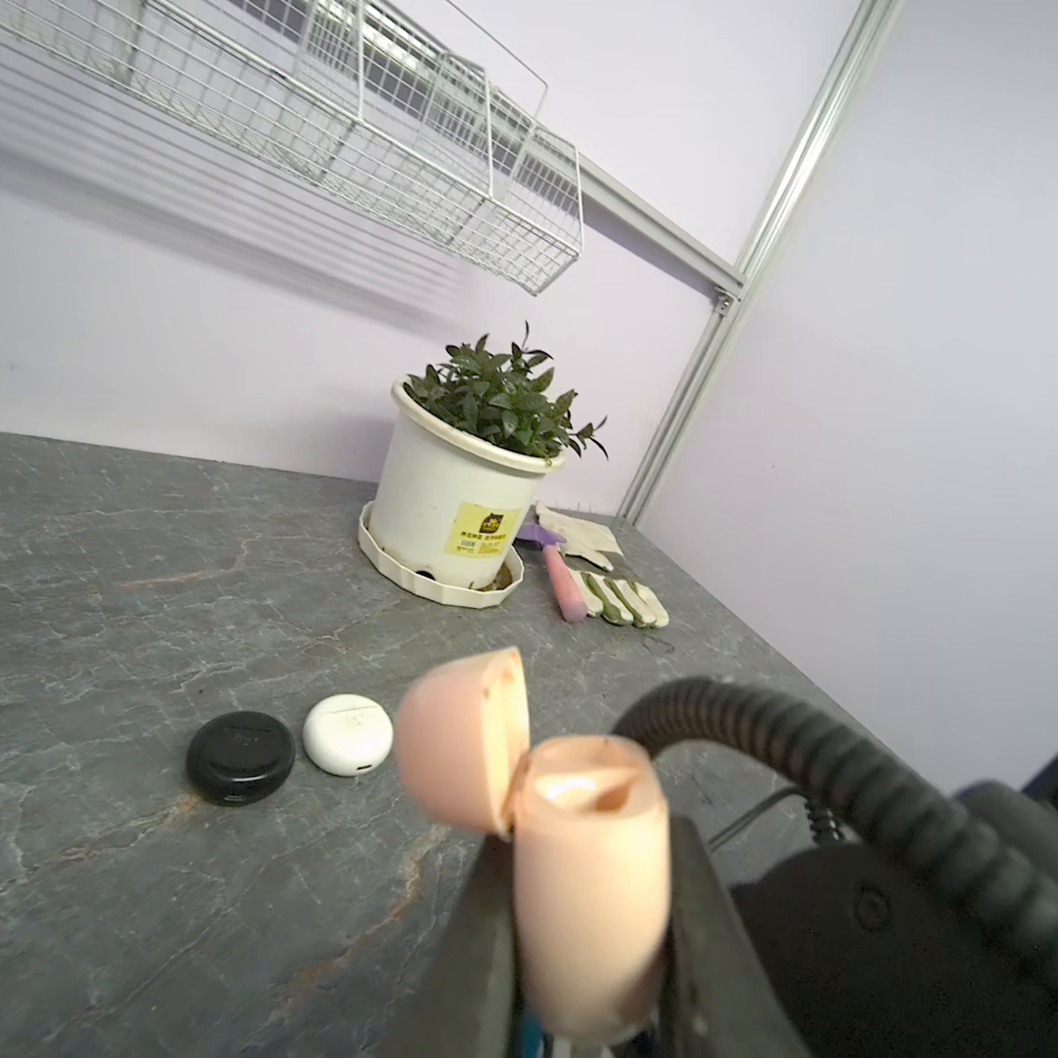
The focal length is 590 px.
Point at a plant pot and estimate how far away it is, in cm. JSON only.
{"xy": [458, 487], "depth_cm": 50.1}
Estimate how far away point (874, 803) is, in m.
0.067
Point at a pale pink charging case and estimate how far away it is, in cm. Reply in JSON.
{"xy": [569, 795], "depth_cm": 7.6}
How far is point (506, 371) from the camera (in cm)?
51.2
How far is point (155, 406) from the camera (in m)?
0.565
